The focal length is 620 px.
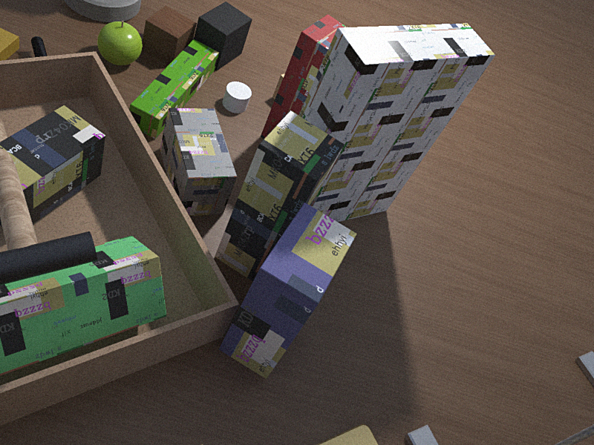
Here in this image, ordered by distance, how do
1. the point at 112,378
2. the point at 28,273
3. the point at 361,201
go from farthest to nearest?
1. the point at 361,201
2. the point at 112,378
3. the point at 28,273

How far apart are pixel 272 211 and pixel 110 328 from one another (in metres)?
0.20

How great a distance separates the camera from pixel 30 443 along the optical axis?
56.6cm

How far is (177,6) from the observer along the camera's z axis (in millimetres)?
1038

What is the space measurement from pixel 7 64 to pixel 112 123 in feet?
0.45

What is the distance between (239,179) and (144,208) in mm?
145

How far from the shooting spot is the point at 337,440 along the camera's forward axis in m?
0.65

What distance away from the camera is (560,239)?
0.99 metres

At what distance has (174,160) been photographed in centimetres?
76.6

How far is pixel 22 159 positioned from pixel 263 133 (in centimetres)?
35.3

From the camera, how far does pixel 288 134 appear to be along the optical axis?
627 millimetres

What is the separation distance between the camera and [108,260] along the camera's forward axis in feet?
2.00

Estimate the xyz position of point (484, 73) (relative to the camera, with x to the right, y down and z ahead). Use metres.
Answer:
(0.375, -0.298, 1.230)

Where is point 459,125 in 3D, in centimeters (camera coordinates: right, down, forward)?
(28.8, -17.2, 109.3)

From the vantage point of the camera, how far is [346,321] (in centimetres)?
76.1

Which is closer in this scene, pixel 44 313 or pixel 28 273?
pixel 28 273

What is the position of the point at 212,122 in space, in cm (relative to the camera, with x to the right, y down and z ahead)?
(-10.8, -12.8, 78.6)

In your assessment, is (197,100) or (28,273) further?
(197,100)

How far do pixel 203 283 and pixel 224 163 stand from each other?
15.5cm

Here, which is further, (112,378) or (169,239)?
(169,239)

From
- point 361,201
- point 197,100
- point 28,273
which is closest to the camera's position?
point 28,273

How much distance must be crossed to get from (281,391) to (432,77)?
1.248ft

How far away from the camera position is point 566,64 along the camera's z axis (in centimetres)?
137.0
